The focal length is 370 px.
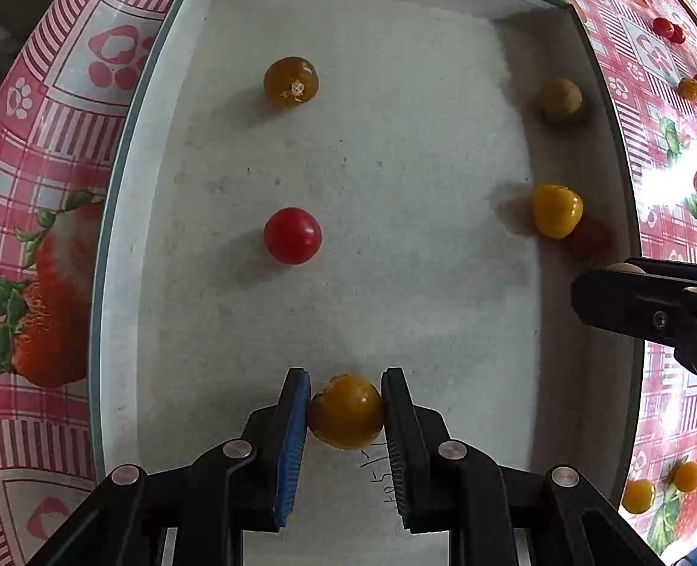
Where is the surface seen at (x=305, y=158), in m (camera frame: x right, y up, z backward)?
(-0.018, 0.052, -0.148)

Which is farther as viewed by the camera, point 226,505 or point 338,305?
point 338,305

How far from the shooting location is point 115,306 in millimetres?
116

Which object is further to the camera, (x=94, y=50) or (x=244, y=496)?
(x=94, y=50)

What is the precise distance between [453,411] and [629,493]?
13.2 cm

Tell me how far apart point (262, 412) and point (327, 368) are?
42mm

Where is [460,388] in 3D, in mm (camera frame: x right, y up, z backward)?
(45, -43, -142)

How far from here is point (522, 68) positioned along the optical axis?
16.7 centimetres

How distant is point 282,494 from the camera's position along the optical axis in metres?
0.070

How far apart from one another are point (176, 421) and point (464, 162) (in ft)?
0.540

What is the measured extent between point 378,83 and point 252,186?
0.076 m

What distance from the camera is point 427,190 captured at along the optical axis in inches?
5.93

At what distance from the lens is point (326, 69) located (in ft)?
0.509

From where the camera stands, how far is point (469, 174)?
154 mm

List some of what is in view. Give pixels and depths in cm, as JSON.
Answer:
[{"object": "orange tomato", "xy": [346, 411], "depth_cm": 10.8}, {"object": "red tomato", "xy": [291, 236], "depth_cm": 12.6}, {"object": "yellow tomato", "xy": [556, 211], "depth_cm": 13.6}, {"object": "tray", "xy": [149, 126], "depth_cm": 12.7}, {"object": "dark amber tomato", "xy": [290, 80], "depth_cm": 13.2}]

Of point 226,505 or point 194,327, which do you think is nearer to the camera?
point 226,505

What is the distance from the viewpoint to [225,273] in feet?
0.459

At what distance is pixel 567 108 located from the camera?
0.144 metres
